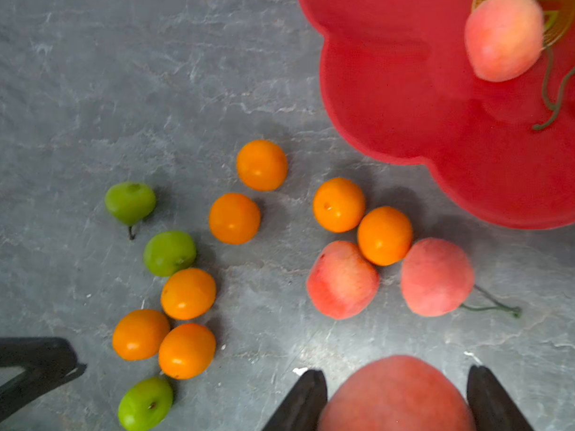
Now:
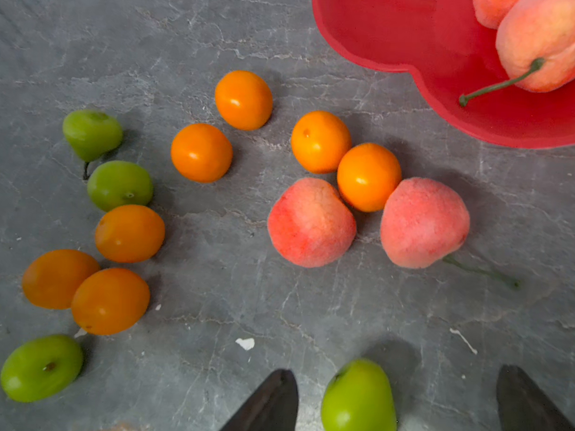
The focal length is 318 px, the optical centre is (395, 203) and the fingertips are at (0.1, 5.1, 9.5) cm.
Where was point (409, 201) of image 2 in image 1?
[423, 270]
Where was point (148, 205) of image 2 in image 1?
[196, 264]
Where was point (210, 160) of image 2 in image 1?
[245, 227]
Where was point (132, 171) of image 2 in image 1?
[179, 239]
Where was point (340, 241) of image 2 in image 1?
[368, 298]
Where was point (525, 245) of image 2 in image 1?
[522, 280]
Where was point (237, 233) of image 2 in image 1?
[277, 281]
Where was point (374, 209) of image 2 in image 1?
[393, 263]
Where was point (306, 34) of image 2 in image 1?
[306, 85]
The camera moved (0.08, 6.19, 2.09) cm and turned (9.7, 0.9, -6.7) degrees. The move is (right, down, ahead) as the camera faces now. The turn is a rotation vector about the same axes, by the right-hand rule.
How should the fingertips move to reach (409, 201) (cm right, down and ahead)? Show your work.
Match in image 1: (423, 270)
Lens distortion: small
Without the rotation = (423, 270) rotated by (-9.7, -0.9, 6.7) degrees = (408, 331)
Disparity in y = 331 - 201 = 130 px
Pixels from centre = 331 - 203 = 128 px
Depth = (focal length · move down - pixels from centre · move ahead) / disparity = (318 · 6.19 - 128 · 2.09) / 130 = (1968.42 - 267.52) / 130 = 1700.9 / 130 = 13.1 cm
Right of the camera = (x - centre x) · depth / focal length = (409 - 395) · 13.1 / 318 = 0.6 cm
Down from the camera = (y - centre y) · depth / focal length = (201 - 203) · 13.1 / 318 = -0.1 cm
Offset = (right, down, depth) - fingertips = (0.6, -0.1, 13.1) - (0.1, 5.1, 9.5) = (0.5, -5.2, 3.6) cm
If I closed now, would that point be between the fingertips? no
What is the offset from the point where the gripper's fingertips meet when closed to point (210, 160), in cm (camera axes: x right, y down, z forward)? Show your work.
Match in image 1: (245, 227)
Lens distortion: small
Without the rotation = (245, 227) rotated by (-9.7, -0.9, 6.7) degrees = (230, 264)
Disparity in y = 264 - 160 = 104 px
Pixels from centre = 264 - 203 = 61 px
Depth = (focal length · move down - pixels from centre · move ahead) / disparity = (318 · 6.19 - 61 · 2.09) / 104 = (1968.42 - 127.49) / 104 = 1840.93 / 104 = 17.7 cm
Right of the camera ≈ -10.3 cm
Down from the camera ≈ -2.2 cm
Offset = (right, down, depth) - fingertips = (-10.3, -2.2, 17.7) - (0.1, 5.1, 9.5) = (-10.4, -7.3, 8.2) cm
If I closed now, would that point be between the fingertips? no
